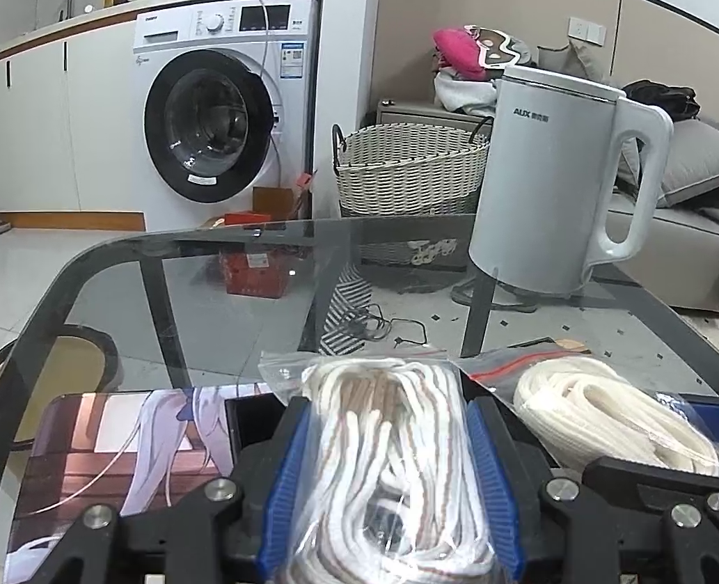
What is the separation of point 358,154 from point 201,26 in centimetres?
64.5

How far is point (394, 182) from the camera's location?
3.336 ft

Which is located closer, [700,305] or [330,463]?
[330,463]

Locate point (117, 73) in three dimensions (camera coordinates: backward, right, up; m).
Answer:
(-1.197, -0.875, 0.768)

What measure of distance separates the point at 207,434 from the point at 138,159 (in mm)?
1390

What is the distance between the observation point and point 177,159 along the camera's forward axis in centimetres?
122.8

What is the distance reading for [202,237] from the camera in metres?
0.500

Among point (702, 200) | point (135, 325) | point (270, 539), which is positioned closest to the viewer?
point (270, 539)

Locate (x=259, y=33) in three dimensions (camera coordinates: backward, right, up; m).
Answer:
(-1.051, -0.301, 0.744)

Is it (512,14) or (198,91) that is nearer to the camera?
(198,91)

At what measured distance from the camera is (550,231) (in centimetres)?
39.3

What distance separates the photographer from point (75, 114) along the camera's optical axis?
1.292 metres

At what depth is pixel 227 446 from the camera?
9.40 inches

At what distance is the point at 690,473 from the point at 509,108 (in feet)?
1.196

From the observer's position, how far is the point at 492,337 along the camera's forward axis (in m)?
0.354

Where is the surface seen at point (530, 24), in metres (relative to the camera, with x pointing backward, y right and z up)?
(-1.415, 0.680, 1.114)

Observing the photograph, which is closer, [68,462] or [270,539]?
[270,539]

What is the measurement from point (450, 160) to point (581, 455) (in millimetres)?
974

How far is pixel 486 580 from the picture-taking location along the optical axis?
3.00 inches

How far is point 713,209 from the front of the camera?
3.476ft

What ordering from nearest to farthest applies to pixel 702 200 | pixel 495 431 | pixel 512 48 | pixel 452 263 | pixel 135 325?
pixel 495 431 < pixel 135 325 < pixel 452 263 < pixel 702 200 < pixel 512 48

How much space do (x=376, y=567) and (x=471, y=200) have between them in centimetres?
107.3

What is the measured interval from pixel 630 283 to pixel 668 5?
1.858 metres
